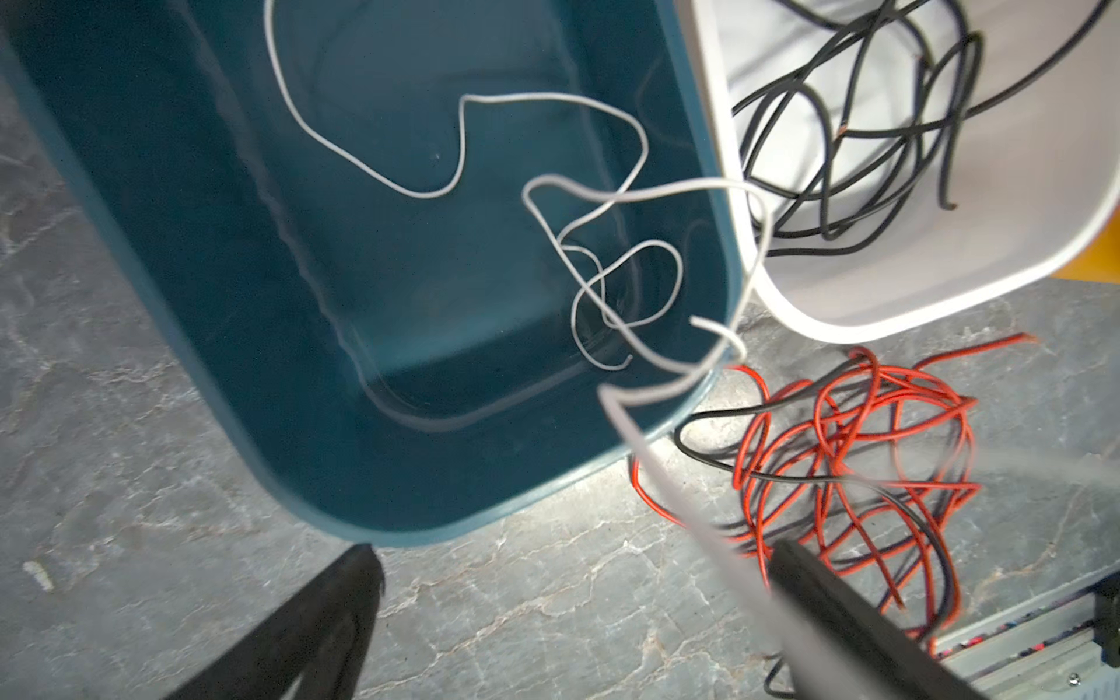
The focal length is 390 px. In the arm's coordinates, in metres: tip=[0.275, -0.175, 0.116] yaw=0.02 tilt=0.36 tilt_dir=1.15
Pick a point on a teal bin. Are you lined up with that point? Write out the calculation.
Teal bin: at (359, 314)
Where the gripper would land: (545, 490)
Offset right in the picture: about -0.074 m
Offset up in the picture: about 0.051 m
Picture right, in the arm's axes = (cos(yaw), sin(yaw)) = (cos(0.02), sin(0.02)) = (1.000, 0.020)
Picture up, in the arm's axes = (-sin(yaw), cos(yaw)) = (-0.020, 1.000)
Move = offset right * picture right + offset up * picture up = -0.074 * (1.000, 0.020) + 0.051 * (-0.020, 1.000) = (-0.075, 0.050) m
Target = tip + move = (0.275, -0.175) + (-0.075, 0.050) = (0.200, -0.125) m
Distance to move = sqrt((-0.075)^2 + 0.050^2) = 0.090 m
Lined up (within 0.02 m)? 0.090 >= 0.02, so no
